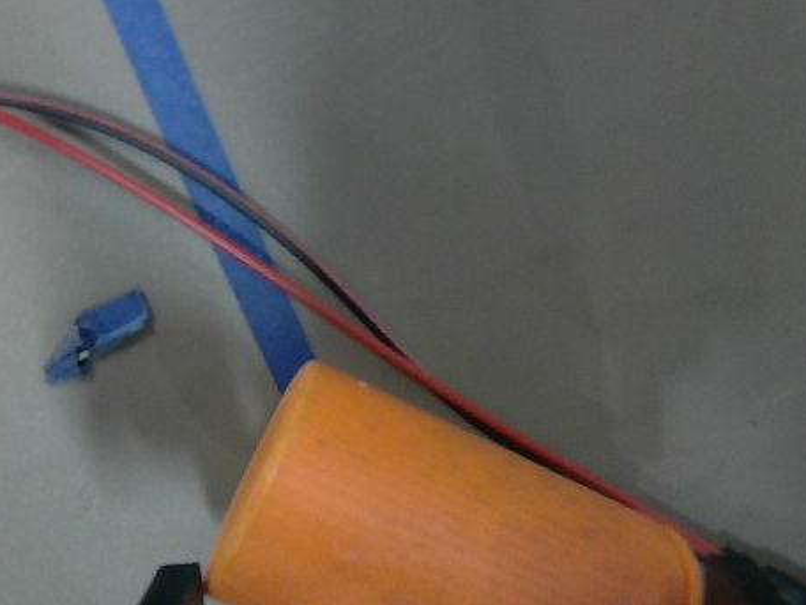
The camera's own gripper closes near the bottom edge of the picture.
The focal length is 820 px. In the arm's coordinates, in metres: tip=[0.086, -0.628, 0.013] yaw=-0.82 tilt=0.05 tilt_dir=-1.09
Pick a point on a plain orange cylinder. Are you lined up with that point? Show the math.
Plain orange cylinder: at (387, 536)
Going straight down, the gripper lands at: (446, 578)
Gap right in the image ≈ -0.012 m
Gap up in the image ≈ 0.022 m
Image right, in the arm's axes = (cos(yaw), sin(yaw)) = (cos(-0.82), sin(-0.82)) = (0.682, -0.731)
Image up, in the arm's axes = (-sin(yaw), cos(yaw)) = (0.731, 0.682)
Move = gap right · image right + gap up · image up = -0.012 · (0.682, -0.731) + 0.022 · (0.731, 0.682) = (0.008, 0.024) m
Target = tip + move = (0.086, -0.628) + (0.008, 0.024) = (0.094, -0.604) m
Length of the move = √(0.008² + 0.024²) = 0.025 m
Lined up (within 0.02 m)? 0.025 ≥ 0.02, so no
